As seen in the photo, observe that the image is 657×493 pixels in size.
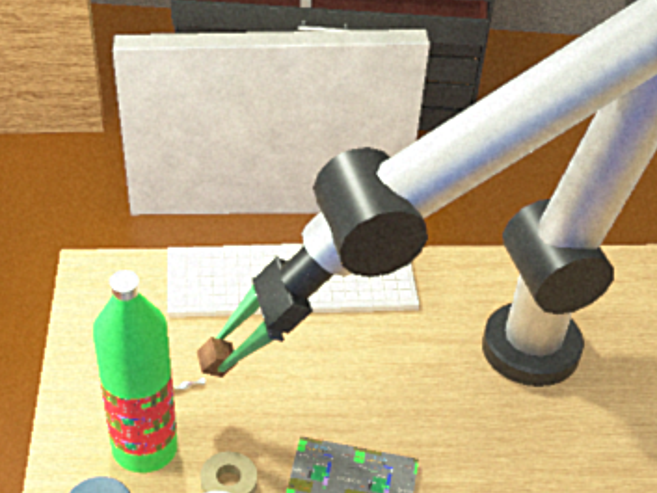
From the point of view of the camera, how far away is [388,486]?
1.38 meters

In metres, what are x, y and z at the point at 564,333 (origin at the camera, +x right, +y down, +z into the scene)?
(0.308, 0.117, 1.500)

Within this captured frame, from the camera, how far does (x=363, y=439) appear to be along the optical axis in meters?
1.44

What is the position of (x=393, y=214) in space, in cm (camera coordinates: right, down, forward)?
(6.7, -3.3, 118.2)

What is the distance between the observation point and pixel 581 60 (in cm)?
118.4

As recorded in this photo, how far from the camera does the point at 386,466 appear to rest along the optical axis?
55.03 inches

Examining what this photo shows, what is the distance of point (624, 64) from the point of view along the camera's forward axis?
1.18 m

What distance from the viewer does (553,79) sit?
3.896ft

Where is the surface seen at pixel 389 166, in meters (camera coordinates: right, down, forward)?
(0.065, -0.086, 1.219)

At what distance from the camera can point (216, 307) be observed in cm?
156.8

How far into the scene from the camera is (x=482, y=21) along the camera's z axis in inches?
112.56

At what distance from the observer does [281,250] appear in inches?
65.09
